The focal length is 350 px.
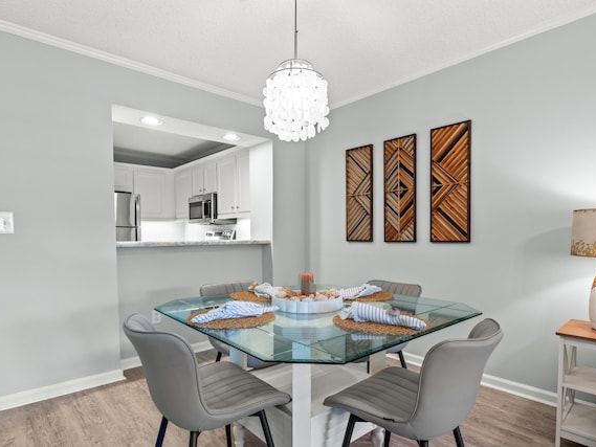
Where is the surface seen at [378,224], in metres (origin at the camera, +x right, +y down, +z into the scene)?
(0.74, 0.01, 3.22)

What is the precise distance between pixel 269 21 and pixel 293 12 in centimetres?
18

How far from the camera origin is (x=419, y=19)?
7.17 feet

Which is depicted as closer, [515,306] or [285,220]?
[515,306]

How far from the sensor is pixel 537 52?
7.64 ft

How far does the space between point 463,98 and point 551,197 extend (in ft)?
3.10

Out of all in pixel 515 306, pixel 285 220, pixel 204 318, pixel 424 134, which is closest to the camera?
pixel 204 318

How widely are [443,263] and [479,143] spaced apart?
931mm

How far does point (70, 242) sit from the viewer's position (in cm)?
240

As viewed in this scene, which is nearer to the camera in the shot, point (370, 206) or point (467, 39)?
point (467, 39)

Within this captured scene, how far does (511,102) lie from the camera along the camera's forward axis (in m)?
2.44

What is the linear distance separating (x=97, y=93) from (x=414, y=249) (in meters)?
2.73

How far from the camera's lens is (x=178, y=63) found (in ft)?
8.81

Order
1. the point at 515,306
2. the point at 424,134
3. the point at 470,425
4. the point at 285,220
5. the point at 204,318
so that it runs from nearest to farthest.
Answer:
the point at 204,318, the point at 470,425, the point at 515,306, the point at 424,134, the point at 285,220

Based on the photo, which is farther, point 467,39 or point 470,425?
point 467,39

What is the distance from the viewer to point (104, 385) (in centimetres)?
250

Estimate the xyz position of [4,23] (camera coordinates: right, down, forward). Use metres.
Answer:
(-1.82, -1.24, 2.15)

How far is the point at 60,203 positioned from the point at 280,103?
1699 mm

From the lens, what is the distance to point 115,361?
260 cm

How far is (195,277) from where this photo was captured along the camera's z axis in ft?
10.7

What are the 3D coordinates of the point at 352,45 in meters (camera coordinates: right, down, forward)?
(0.38, -1.25, 2.47)

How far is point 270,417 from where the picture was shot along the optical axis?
4.95ft

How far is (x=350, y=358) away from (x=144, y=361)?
30.3 inches
